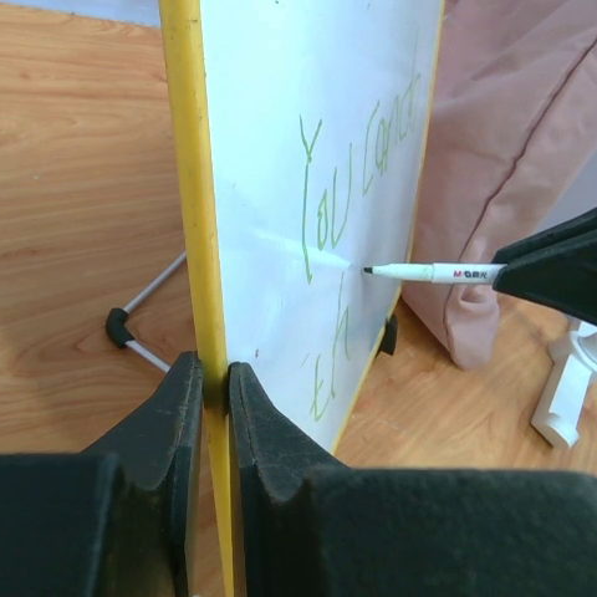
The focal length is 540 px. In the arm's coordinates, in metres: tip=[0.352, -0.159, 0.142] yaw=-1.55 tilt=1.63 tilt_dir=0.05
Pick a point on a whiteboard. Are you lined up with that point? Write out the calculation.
Whiteboard: at (266, 149)
Where the gripper would land if it went straight down: (216, 370)
Gap right in the image ~ -0.011 m, ignoring height (the point only appears right of the landing spot because of the viewpoint)
Gap up in the image ~ 0.033 m
Image right, in the arm's axes = (cos(yaw), sin(yaw)) = (cos(-1.55), sin(-1.55)) = (0.021, -1.000)
Image up, in the arm's axes = (-sin(yaw), cos(yaw)) = (1.000, 0.021)
Move = gap right * image right + gap up * image up = -0.011 * (0.021, -1.000) + 0.033 * (1.000, 0.021) = (0.033, 0.012) m
New position = tip + move = (0.352, -0.159) + (0.033, 0.012) = (0.385, -0.147) m
Length of the move = sqrt(0.033**2 + 0.012**2) = 0.035 m
Lined up (within 0.02 m)? 0.035 >= 0.02, so no
